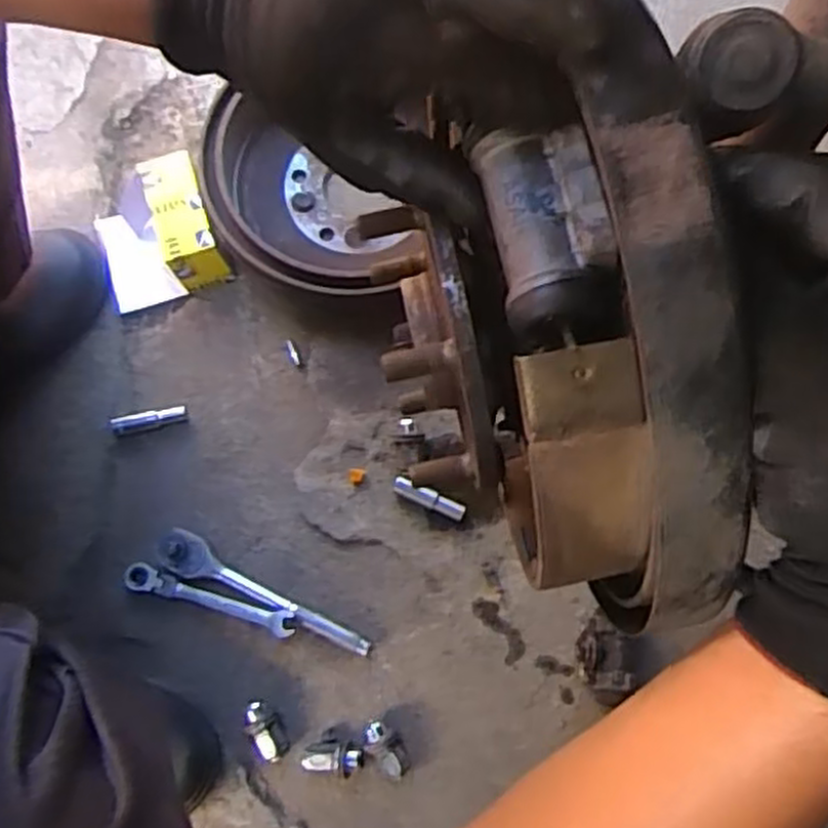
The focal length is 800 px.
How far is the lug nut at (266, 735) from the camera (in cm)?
63.6
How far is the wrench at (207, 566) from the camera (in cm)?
66.7
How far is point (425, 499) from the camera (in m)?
0.68
